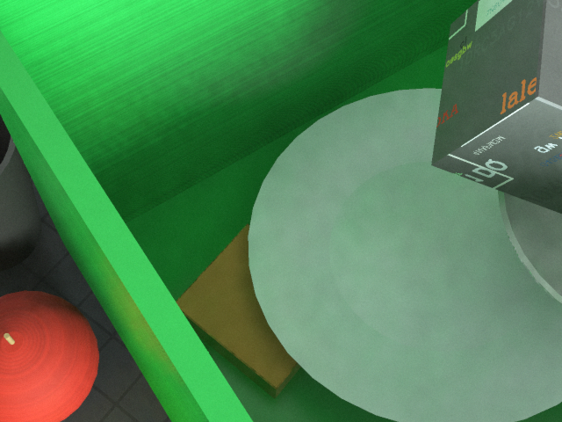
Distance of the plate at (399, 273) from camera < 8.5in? nope
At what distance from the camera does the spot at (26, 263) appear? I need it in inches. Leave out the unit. 18.5
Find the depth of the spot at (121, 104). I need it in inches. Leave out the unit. 15.0
